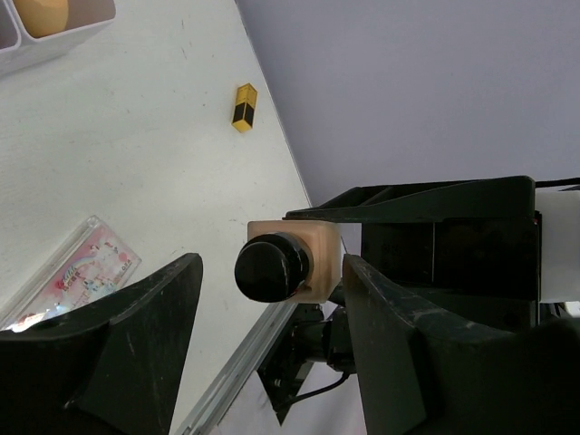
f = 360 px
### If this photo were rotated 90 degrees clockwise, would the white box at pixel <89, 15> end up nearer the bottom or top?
top

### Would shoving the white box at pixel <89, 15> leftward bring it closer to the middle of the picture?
no

